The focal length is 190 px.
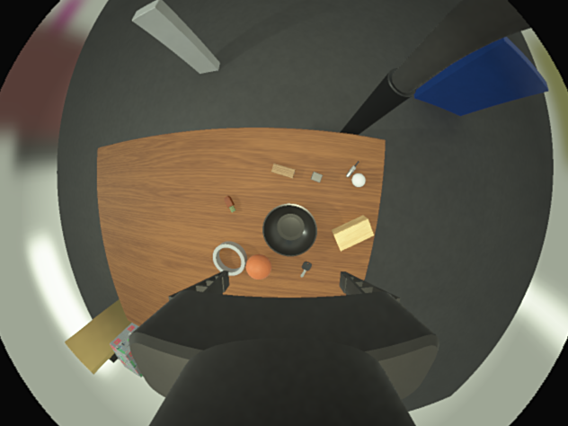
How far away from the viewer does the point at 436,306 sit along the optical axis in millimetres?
1405

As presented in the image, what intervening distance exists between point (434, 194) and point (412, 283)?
80.4 centimetres

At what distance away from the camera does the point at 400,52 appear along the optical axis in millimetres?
1010

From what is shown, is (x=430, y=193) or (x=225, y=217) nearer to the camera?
(x=225, y=217)

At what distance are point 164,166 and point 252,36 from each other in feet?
4.902

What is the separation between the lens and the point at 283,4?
101.0 cm

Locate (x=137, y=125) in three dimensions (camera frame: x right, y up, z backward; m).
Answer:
(-1.458, 0.872, -1.378)

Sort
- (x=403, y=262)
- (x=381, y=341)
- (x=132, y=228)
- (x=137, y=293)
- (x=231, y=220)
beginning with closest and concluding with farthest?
(x=381, y=341), (x=231, y=220), (x=132, y=228), (x=137, y=293), (x=403, y=262)

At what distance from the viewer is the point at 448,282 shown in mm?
1343

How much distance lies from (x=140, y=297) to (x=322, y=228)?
2.656 ft

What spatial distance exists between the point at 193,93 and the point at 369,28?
163.8cm

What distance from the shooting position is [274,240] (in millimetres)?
479

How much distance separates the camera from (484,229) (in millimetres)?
1192

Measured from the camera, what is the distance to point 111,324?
141.3 cm

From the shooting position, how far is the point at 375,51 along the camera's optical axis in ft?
3.436

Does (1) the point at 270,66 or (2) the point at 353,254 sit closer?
(2) the point at 353,254

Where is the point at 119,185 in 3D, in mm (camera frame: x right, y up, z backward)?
(-610, 103, -528)
